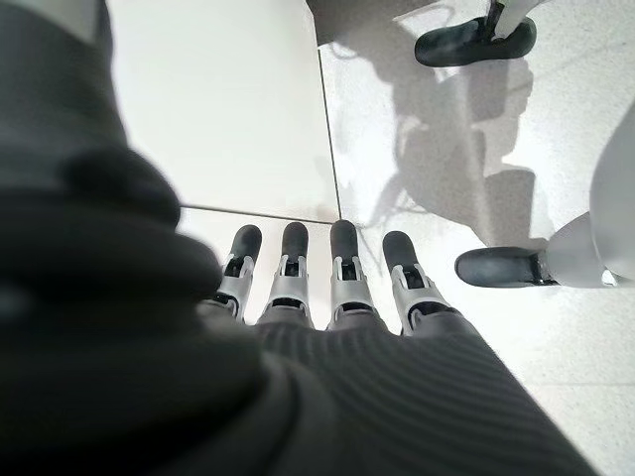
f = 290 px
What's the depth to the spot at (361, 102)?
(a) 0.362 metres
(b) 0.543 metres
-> b
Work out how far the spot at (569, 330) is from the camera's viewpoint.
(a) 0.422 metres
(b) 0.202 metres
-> a
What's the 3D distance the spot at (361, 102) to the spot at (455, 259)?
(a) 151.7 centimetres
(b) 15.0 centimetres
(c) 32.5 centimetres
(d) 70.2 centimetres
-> c
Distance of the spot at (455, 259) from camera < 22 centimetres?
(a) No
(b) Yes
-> a
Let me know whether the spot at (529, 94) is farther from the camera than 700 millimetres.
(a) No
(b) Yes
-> a
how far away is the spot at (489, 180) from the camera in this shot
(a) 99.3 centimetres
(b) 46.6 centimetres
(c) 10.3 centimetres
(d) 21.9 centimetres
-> b
